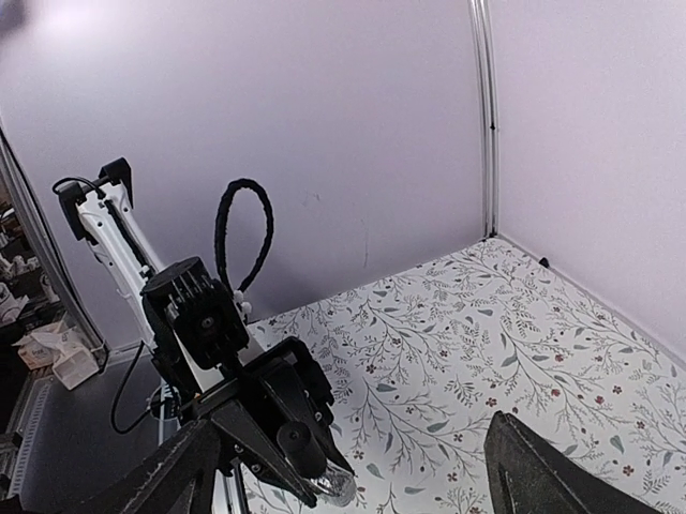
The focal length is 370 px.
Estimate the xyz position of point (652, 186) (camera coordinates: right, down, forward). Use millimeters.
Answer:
(508, -113, 446)

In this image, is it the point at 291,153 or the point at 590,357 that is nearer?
the point at 590,357

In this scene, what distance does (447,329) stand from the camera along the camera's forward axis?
639 millimetres

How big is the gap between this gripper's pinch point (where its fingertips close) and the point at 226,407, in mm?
129

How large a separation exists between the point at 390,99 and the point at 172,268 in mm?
589

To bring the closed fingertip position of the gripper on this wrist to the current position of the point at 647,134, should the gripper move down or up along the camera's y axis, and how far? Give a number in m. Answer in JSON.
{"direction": "up", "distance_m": 0.247}

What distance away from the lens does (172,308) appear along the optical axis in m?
0.17

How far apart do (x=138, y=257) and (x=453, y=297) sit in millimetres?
581

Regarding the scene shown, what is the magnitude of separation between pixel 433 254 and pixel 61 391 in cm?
97.5

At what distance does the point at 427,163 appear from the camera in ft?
2.63

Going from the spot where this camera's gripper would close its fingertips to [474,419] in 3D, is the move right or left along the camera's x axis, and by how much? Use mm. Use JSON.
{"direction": "right", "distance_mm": 186}

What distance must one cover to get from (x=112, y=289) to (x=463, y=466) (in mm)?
734

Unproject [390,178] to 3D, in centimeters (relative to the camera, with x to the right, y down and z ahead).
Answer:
(10.2, -16.9, 78.7)

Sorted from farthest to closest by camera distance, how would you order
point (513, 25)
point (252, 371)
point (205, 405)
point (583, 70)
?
point (513, 25) → point (583, 70) → point (252, 371) → point (205, 405)

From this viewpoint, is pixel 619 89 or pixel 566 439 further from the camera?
pixel 619 89

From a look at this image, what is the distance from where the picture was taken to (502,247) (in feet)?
2.72

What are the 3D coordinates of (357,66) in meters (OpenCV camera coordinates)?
(0.026, -0.372, 0.656)

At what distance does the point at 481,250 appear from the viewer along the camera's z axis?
84.2 centimetres

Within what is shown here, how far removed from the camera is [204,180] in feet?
2.15

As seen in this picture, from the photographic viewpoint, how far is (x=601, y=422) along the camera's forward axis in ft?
1.30

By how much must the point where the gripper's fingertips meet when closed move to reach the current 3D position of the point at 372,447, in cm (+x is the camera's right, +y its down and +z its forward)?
(3.8, 21.6, 36.9)

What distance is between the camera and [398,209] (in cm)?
82.7

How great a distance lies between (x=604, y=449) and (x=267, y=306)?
0.72m

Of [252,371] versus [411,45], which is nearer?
[252,371]

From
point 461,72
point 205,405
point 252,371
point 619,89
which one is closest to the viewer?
point 205,405

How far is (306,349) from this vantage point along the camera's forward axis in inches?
9.69

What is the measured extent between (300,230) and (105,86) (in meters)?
0.49
